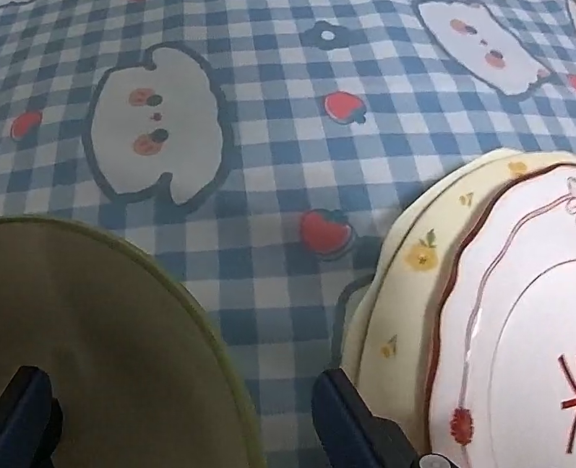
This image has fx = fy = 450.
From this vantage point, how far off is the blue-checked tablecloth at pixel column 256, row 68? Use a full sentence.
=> From the lens, the blue-checked tablecloth at pixel column 256, row 68 is about 0.248 m away.
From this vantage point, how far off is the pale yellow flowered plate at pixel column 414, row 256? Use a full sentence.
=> From the lens, the pale yellow flowered plate at pixel column 414, row 256 is about 0.153 m away.
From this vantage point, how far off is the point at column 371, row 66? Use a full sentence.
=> From the lens, the point at column 371, row 66 is about 0.252 m away.
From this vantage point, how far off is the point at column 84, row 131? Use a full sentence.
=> From the lens, the point at column 84, row 131 is about 0.225 m away.
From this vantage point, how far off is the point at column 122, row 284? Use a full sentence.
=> From the lens, the point at column 122, row 284 is about 0.091 m away.
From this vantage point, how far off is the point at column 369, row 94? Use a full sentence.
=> From the lens, the point at column 369, row 94 is about 0.241 m away.
